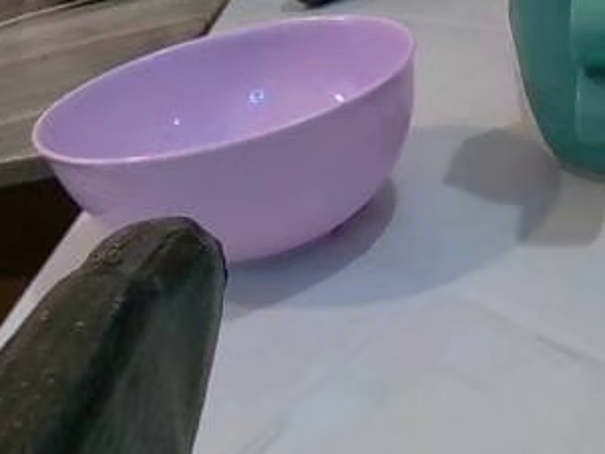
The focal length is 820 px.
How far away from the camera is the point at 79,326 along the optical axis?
0.073 metres

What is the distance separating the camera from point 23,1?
945mm

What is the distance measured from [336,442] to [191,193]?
91 mm

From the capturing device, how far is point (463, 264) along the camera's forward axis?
282 mm

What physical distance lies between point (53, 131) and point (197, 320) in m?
0.239

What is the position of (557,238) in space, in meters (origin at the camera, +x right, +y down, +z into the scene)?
(0.090, 0.004, 0.281)

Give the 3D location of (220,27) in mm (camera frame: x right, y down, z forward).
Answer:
(-67, -166, 690)

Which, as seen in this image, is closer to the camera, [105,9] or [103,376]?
[103,376]

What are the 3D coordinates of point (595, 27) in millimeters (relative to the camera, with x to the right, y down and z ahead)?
(89, -61, 239)

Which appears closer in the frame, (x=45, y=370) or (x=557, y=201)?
(x=45, y=370)

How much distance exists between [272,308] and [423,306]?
54mm

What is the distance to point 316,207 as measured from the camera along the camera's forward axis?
0.279 m

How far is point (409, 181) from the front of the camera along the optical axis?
0.347 metres

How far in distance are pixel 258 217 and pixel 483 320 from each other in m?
0.081

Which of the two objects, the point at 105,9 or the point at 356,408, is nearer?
the point at 356,408

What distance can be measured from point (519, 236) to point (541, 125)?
0.149 feet

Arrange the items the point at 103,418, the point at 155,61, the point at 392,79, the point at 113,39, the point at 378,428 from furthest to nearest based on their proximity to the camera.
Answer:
the point at 113,39 > the point at 155,61 > the point at 392,79 > the point at 378,428 > the point at 103,418

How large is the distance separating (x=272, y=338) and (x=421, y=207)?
3.51 inches

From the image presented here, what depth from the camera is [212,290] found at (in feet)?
0.329

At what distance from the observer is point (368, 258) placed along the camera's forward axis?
302 mm

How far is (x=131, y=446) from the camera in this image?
74 millimetres

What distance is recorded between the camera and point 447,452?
0.684 feet

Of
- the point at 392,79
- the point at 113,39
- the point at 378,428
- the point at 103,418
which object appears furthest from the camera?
the point at 113,39
